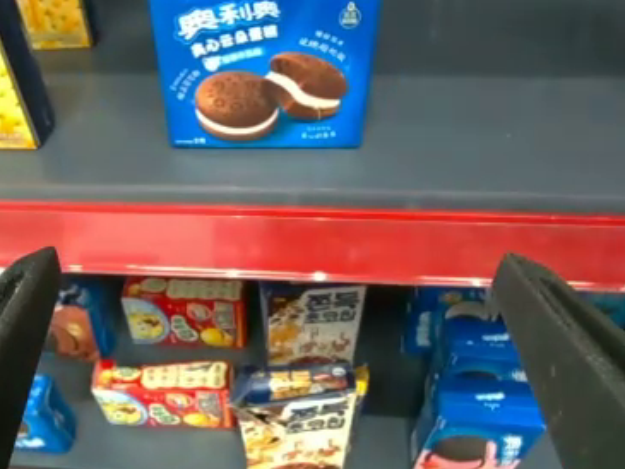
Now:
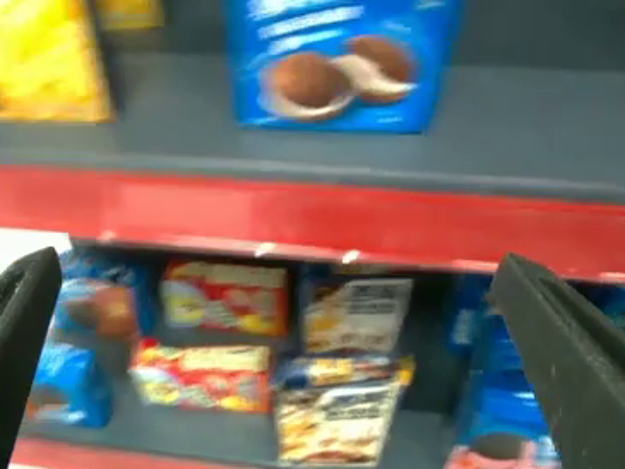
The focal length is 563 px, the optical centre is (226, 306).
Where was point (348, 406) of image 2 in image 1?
[307, 418]
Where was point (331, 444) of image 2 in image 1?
[295, 456]
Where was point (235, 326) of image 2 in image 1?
[196, 340]
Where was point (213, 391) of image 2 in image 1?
[173, 409]
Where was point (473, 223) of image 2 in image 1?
[409, 236]
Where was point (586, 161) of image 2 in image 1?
[517, 169]
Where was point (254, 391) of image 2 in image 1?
[215, 407]
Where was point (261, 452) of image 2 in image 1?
[228, 468]
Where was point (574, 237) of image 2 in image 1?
[509, 245]
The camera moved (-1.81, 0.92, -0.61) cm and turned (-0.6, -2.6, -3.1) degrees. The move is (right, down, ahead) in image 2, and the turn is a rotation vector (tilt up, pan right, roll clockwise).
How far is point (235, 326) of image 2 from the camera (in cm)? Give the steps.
Match in image 1: (196, 340)
Lens distortion: small
Corrected for the turn = (196, 340) rotated by (0.6, 2.6, 3.1) degrees = (220, 333)
Disparity in x = 220 - 235 = -15 px
Pixels from centre = 220 - 226 = -6 px
Depth = (focal length * move right - pixels from centre * move ahead) / disparity = (563 * (-1.81) - (-6) * (-0.61)) / (-15) = (-1019.03 - 3.66) / (-15) = -1022.69 / (-15) = 68.2 cm
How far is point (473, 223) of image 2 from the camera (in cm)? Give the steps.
Match in image 1: (409, 236)
Lens distortion: small
Corrected for the turn = (409, 236) rotated by (0.6, 2.6, 3.1) degrees = (442, 240)
Disparity in x = 442 - 473 = -31 px
Pixels from centre = 442 - 226 = 216 px
Depth = (focal length * move right - pixels from centre * move ahead) / disparity = (563 * (-1.81) - 216 * (-0.61)) / (-31) = (-1019.03 - (-131.76)) / (-31) = -887.27 / (-31) = 28.6 cm
